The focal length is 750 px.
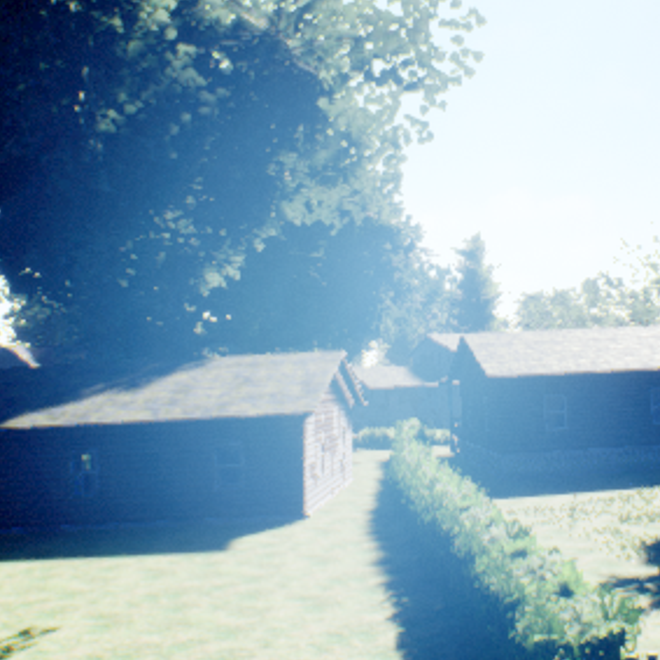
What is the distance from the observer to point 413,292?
49.0 m

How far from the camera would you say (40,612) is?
57.4 ft

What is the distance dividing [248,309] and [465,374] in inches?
545

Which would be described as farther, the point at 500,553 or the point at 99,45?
the point at 99,45

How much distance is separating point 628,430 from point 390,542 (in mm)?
16105

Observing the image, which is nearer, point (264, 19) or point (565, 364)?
point (264, 19)

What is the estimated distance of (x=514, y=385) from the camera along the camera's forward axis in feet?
108

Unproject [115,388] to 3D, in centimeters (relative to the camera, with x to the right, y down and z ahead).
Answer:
(-776, 196, 3005)

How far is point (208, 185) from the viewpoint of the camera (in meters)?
24.9

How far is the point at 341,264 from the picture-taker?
146 feet

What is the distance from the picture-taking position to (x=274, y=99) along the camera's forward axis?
2360 centimetres

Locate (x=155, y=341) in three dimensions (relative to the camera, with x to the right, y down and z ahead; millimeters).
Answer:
(-10115, 377, 47435)

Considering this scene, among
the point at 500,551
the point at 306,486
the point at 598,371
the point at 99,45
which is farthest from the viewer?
the point at 598,371

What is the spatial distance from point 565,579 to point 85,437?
21.9 metres

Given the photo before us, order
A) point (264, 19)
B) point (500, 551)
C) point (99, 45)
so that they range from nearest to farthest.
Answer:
1. point (500, 551)
2. point (99, 45)
3. point (264, 19)

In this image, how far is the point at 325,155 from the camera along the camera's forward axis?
21.8 m

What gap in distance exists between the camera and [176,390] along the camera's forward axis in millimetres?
28973

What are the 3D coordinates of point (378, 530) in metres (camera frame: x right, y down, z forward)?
(1.65, 5.92, 23.49)

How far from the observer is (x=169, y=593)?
59.3 ft

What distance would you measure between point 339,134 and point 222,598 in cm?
1256

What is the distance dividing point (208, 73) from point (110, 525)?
15.6m

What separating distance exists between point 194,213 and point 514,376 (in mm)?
15848

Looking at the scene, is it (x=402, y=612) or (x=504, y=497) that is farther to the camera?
(x=504, y=497)
